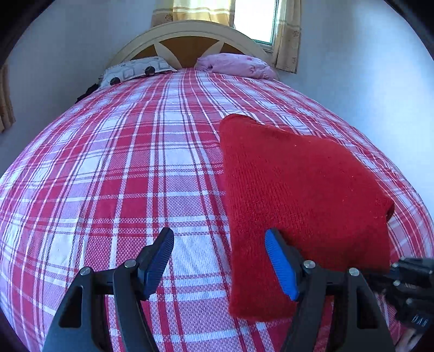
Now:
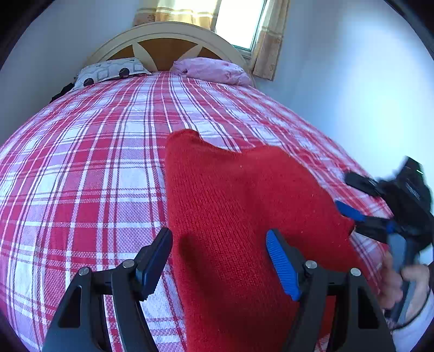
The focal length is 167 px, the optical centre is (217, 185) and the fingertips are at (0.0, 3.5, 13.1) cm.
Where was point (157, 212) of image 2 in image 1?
[204, 183]
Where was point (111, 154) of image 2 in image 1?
[155, 138]
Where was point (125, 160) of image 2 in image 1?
[169, 143]
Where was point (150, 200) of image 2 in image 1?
[197, 173]
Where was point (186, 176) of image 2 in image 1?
[242, 150]
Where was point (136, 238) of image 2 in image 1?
[186, 204]
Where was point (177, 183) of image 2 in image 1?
[234, 156]
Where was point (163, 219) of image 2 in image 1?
[210, 188]
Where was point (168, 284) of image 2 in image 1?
[216, 243]
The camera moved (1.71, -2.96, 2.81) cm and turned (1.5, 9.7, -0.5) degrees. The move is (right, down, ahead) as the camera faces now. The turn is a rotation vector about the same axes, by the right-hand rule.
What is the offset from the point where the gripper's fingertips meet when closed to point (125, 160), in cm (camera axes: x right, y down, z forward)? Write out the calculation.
In image 1: (169, 143)
Lens distortion: significant, but it mostly cancels in the depth
Without the rotation = (169, 143) rotated by (-1.5, -9.7, 0.5) degrees = (137, 144)
Shift in y = 144 - 160 = -16 px
Pixels from centre = 144 - 185 = -41 px
Depth = (focal length * move down - pixels from centre * move ahead) / shift = (167 * (-2.96) - (-41) * 2.81) / (-16) = (-494.32 - (-115.21)) / (-16) = -379.11 / (-16) = 23.7 cm
Right of the camera ≈ -14.9 cm
Down from the camera ≈ -4.1 cm
From the fingertips = (right, down, depth) - fingertips = (-14.9, -4.1, 23.7) - (0.0, 3.5, 13.1) = (-14.9, -7.6, 10.6) cm
Would closing now pinch that exact spot? no
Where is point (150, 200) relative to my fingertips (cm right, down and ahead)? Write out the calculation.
In image 1: (197, 173)
Lens distortion: small
Without the rotation = (197, 173) rotated by (-1.5, -9.7, 0.5) degrees = (168, 177)
Shift in y = 177 - 200 = -23 px
Pixels from centre = 177 - 185 = -8 px
Depth = (focal length * move down - pixels from centre * move ahead) / shift = (167 * (-2.96) - (-8) * 2.81) / (-23) = (-494.32 - (-22.48)) / (-23) = -471.84 / (-23) = 20.5 cm
Right of the camera ≈ -8.8 cm
Down from the camera ≈ 1.9 cm
From the fingertips = (right, down, depth) - fingertips = (-8.8, 1.9, 20.5) - (0.0, 3.5, 13.1) = (-8.8, -1.6, 7.4) cm
Would closing now pinch that exact spot? no
